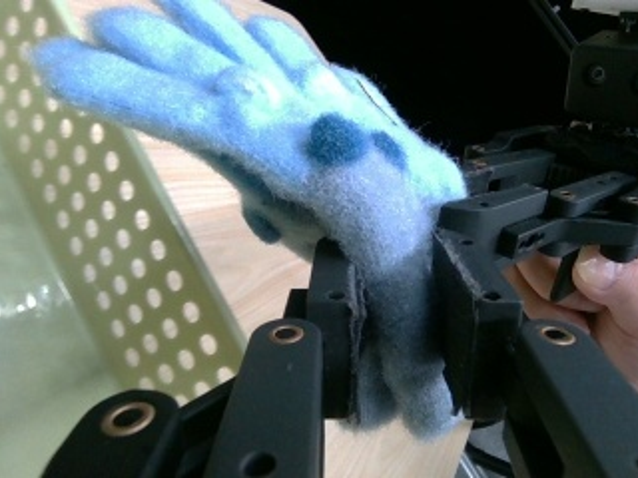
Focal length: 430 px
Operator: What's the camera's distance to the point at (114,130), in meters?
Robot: It's about 0.191 m away.
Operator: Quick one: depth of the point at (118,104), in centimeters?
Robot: Somewhere near 8.8 cm.
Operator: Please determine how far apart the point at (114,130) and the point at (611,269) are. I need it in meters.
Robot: About 0.207 m apart.
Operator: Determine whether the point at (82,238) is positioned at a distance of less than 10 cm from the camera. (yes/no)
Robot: no
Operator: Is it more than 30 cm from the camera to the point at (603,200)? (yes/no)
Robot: no
